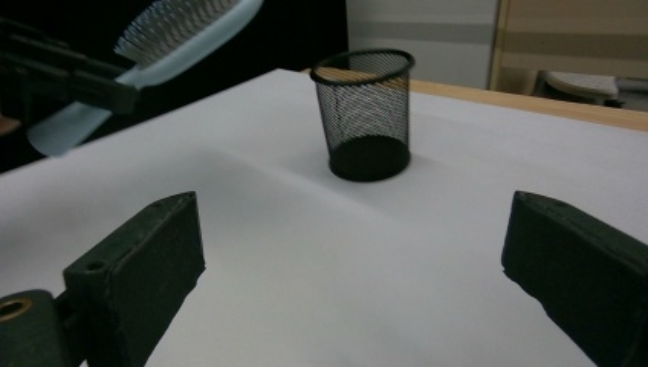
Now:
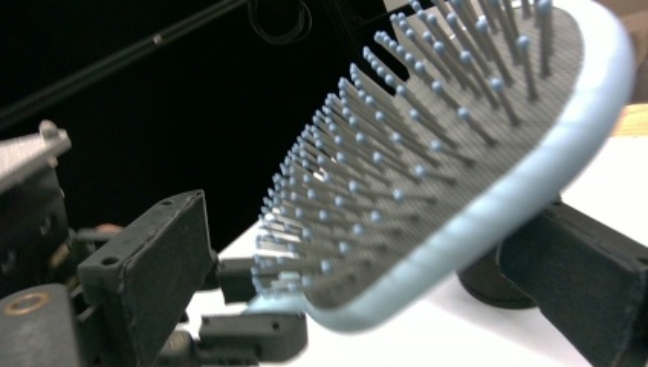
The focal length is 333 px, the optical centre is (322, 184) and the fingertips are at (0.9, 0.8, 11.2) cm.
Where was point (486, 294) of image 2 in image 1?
[344, 171]
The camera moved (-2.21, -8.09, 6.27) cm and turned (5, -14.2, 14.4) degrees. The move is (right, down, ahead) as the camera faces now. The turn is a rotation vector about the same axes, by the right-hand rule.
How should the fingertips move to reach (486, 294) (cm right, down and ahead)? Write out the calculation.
Same point in image 1: (344, 171)
Lens distortion: small
Corrected for the turn = (344, 171) rotated by (-5, 14.2, -14.4) degrees = (429, 184)
Parallax in y = 184 - 294 = -110 px
Pixels from centre = 184 - 184 = 0 px
Depth = (focal length × move down - pixels from centre × move ahead) / parallax = (333 × (-8.09) - 0 × 6.27) / (-110) = (-2693.97 - 0) / (-110) = -2693.97 / (-110) = 24.5 cm
Right of the camera ≈ 12.2 cm
Down from the camera ≈ 8.2 cm
Offset = (right, down, depth) - fingertips = (12.2, 8.2, 24.5) - (0.9, 0.8, 11.2) = (11.3, 7.4, 13.3) cm
Between the fingers? no
